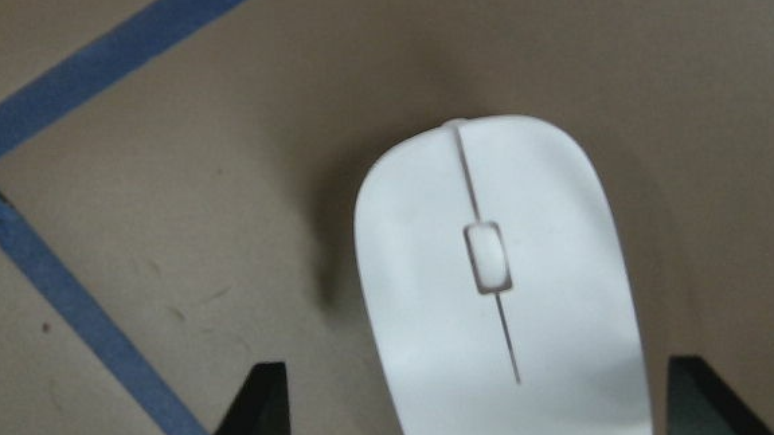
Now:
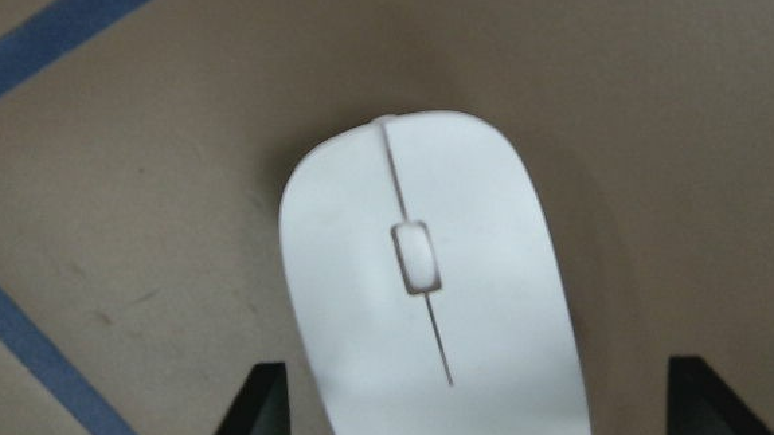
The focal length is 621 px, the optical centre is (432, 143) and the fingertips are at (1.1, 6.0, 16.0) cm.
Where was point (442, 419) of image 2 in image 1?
[508, 416]
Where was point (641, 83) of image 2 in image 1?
[706, 88]
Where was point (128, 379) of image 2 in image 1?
[198, 374]
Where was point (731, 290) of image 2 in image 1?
out of view
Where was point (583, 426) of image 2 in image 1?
[645, 424]
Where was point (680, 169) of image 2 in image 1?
[742, 173]
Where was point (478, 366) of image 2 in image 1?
[546, 366]
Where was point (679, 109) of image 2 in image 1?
[742, 114]
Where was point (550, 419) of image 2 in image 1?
[612, 417]
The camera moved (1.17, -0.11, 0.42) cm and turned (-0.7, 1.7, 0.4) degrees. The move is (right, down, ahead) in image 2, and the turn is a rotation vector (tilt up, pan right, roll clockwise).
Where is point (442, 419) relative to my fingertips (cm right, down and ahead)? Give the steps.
In image 1: (508, 416)
Lens distortion: small
Corrected for the turn = (508, 416) rotated by (0.7, -1.7, -0.4) degrees = (491, 406)
Shift in x = 491 - 442 = 49 px
Pixels from centre = 491 - 432 = 59 px
Depth = (focal length * move right - pixels from centre * move ahead) / shift = (621 * 1.17 - 59 * 0.42) / 49 = (726.57 - 24.78) / 49 = 701.79 / 49 = 14.3 cm
Right of the camera = (x - centre x) * depth / focal length = (442 - 432) * 14.3 / 621 = 0.2 cm
Down from the camera = (y - centre y) * depth / focal length = (419 - 143) * 14.3 / 621 = 6.4 cm
From the fingertips = (right, down, depth) - fingertips = (0.2, 6.4, 14.3) - (1.1, 6.0, 16.0) = (-0.9, 0.4, -1.7) cm
Between the fingers? yes
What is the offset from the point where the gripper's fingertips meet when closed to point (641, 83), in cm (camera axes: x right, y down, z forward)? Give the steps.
In image 1: (706, 88)
Lens distortion: small
Corrected for the turn = (706, 88) rotated by (0.7, -1.7, -0.4) degrees = (684, 79)
Shift in x = 684 - 641 = 43 px
Pixels from centre = 684 - 432 = 252 px
Depth = (focal length * move right - pixels from centre * move ahead) / shift = (621 * 1.17 - 252 * 0.42) / 43 = (726.57 - 105.84) / 43 = 620.73 / 43 = 14.4 cm
Right of the camera = (x - centre x) * depth / focal length = (641 - 432) * 14.4 / 621 = 4.8 cm
Down from the camera = (y - centre y) * depth / focal length = (83 - 143) * 14.4 / 621 = -1.4 cm
From the fingertips = (right, down, depth) - fingertips = (4.8, -1.4, 14.4) - (1.1, 6.0, 16.0) = (3.7, -7.4, -1.6) cm
Between the fingers? no
